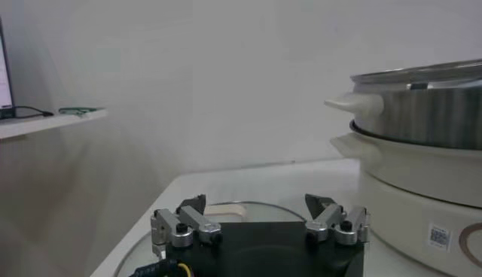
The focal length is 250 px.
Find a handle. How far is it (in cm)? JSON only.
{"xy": [354, 147], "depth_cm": 30.8}
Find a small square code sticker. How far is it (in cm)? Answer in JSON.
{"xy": [439, 234], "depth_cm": 24.2}
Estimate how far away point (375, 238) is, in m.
0.33
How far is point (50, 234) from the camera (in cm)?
78.5
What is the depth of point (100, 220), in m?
0.76
